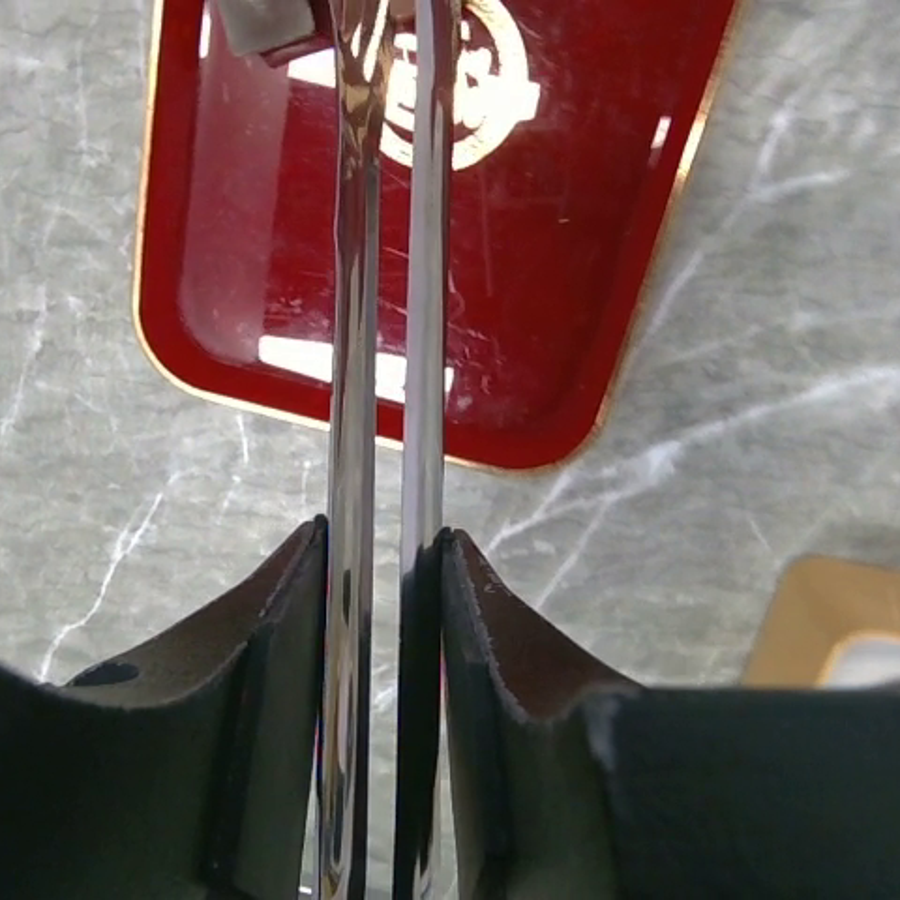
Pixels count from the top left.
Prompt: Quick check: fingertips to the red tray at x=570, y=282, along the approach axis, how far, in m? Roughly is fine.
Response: 0.12 metres

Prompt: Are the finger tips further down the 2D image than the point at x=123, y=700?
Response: no

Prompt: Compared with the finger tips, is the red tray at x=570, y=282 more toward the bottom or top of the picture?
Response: top

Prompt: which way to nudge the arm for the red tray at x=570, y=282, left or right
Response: right

